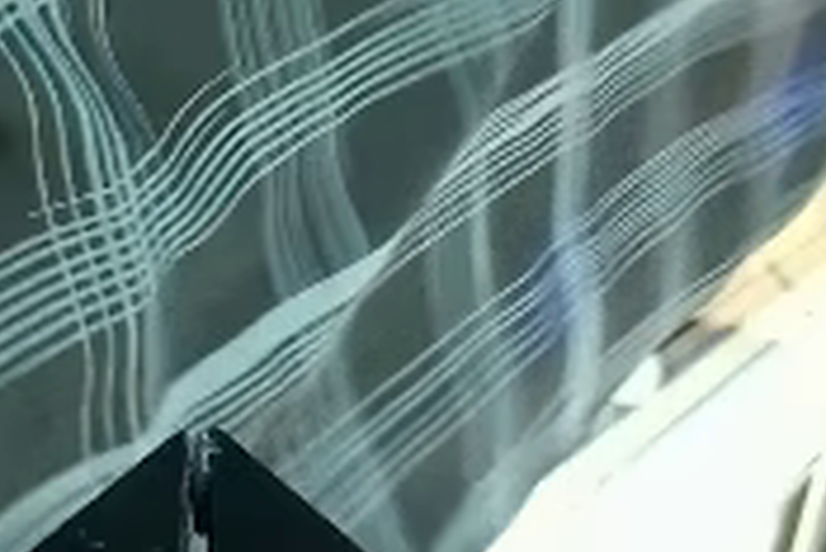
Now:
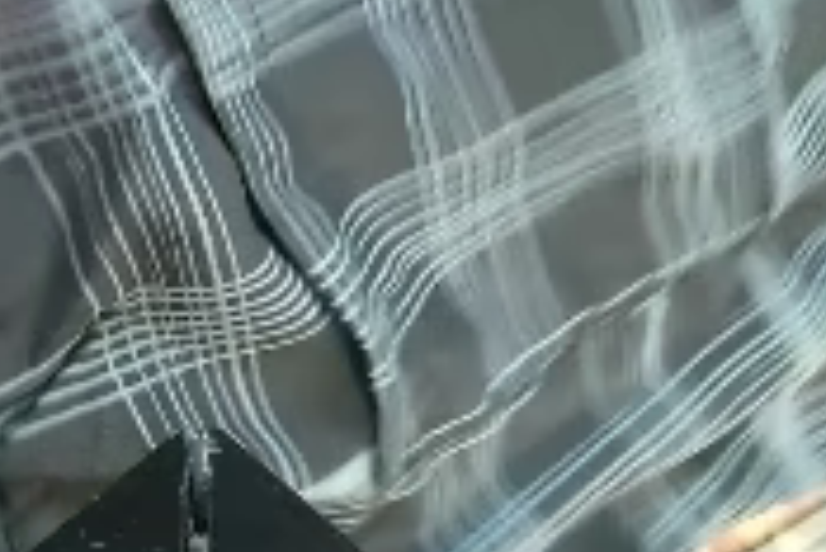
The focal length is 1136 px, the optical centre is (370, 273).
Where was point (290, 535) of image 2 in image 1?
on the gripper
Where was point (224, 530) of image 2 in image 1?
on the gripper
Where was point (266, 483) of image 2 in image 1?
on the gripper
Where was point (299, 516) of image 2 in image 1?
on the gripper
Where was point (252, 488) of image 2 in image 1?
on the gripper
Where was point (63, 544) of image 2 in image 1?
on the gripper
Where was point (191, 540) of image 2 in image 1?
on the gripper
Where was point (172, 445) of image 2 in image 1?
on the gripper
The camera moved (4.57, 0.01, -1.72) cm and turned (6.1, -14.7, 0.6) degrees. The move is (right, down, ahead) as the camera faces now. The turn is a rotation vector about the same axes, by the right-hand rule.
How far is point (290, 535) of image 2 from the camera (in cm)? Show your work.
Match in image 1: it moves with the camera, so can't triangulate
Depth ~ 12.3 cm
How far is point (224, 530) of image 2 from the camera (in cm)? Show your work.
Match in image 1: it moves with the camera, so can't triangulate
Depth ~ 12.5 cm
